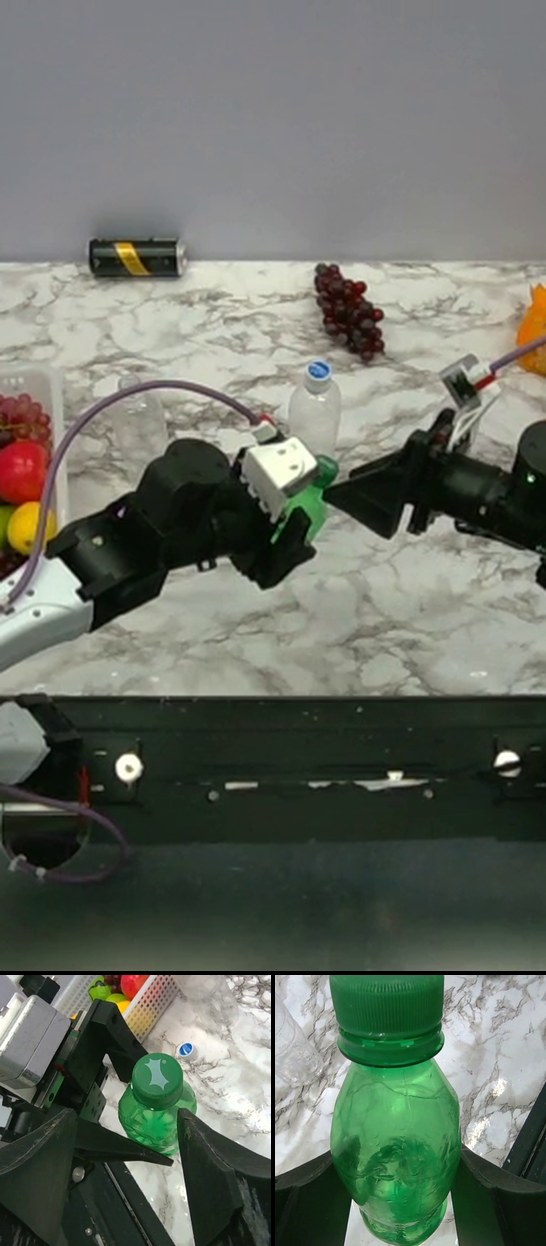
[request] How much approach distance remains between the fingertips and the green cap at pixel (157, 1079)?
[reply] around 19 millimeters
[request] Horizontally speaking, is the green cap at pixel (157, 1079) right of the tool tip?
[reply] yes
